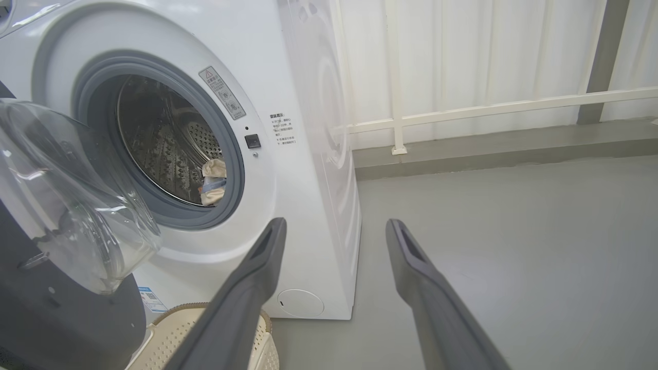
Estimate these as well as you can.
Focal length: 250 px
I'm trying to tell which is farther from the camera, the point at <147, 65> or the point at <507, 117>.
point at <507, 117>
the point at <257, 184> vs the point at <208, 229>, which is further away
point at <208, 229>
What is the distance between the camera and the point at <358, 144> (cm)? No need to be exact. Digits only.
121
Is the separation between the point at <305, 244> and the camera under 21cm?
nope
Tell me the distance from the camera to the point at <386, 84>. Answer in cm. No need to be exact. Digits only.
104
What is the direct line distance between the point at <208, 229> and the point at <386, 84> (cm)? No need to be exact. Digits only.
89
